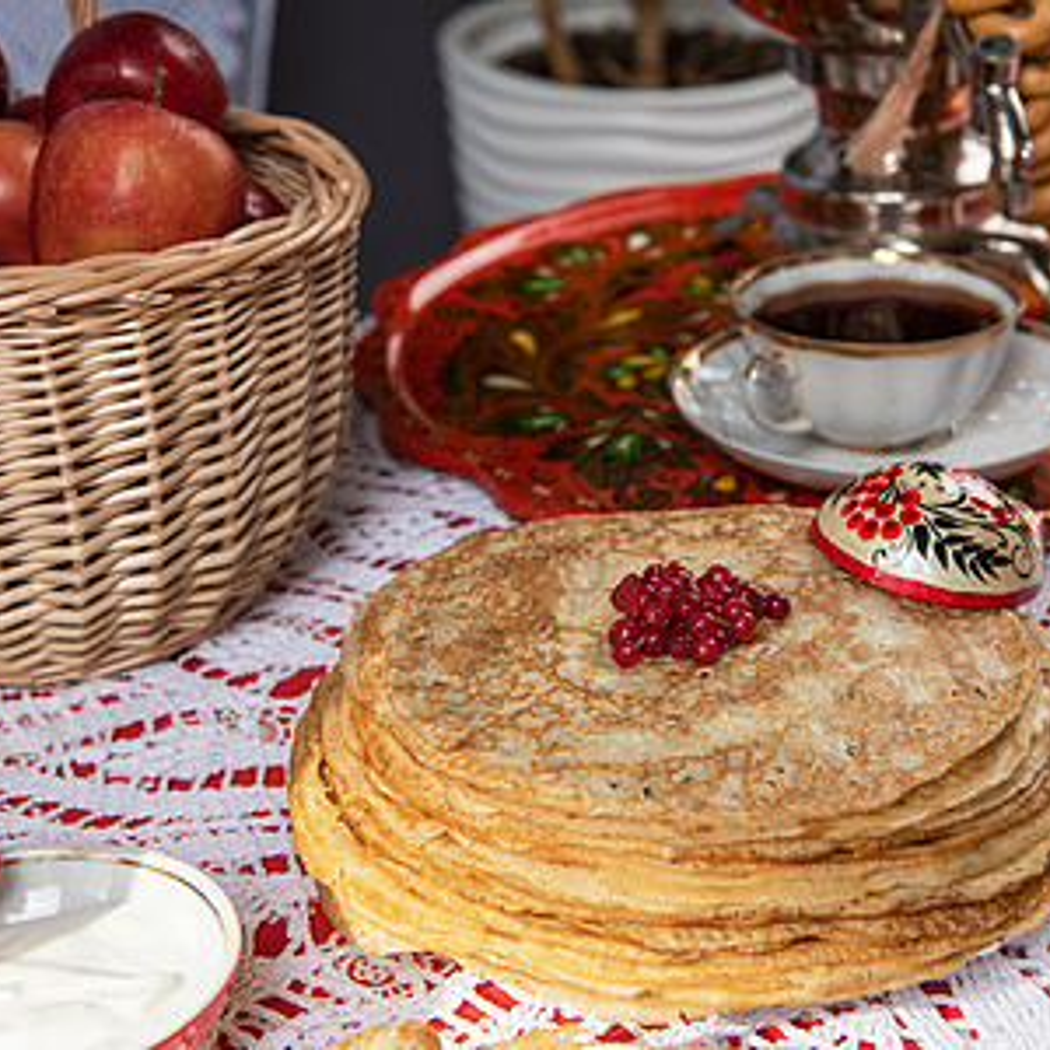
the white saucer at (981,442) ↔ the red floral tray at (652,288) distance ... 20.7 cm
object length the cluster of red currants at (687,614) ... 4.9 cm
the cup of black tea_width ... 9.2 cm
